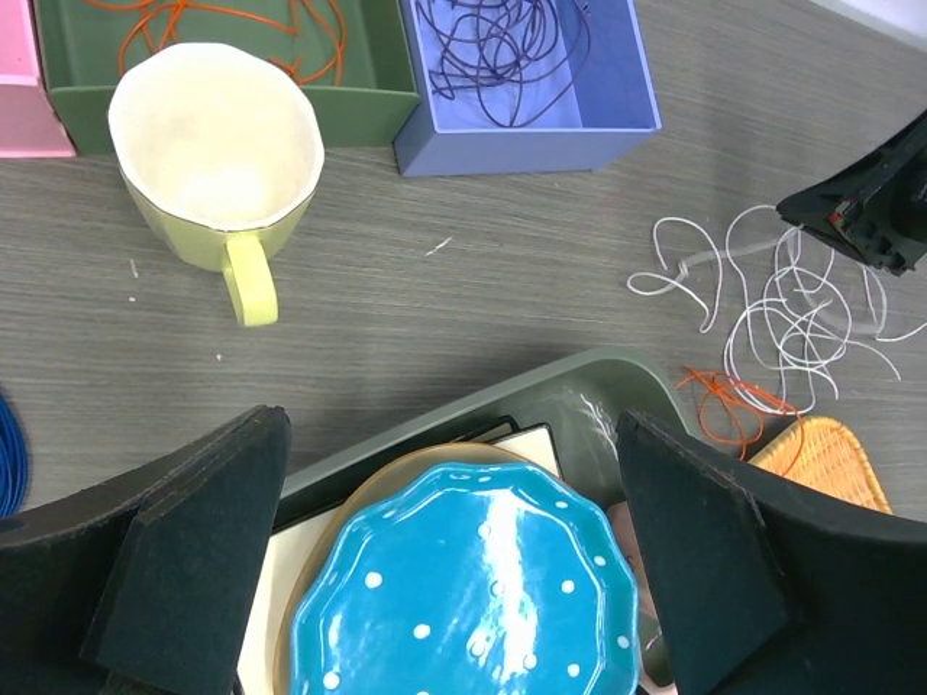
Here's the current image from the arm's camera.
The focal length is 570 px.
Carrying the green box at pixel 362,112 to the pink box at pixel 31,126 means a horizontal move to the left in the frame.
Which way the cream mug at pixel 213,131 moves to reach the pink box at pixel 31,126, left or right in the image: left.
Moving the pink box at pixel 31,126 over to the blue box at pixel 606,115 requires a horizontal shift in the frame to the right.
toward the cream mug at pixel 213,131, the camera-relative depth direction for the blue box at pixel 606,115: closer
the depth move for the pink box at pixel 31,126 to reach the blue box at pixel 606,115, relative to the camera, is farther
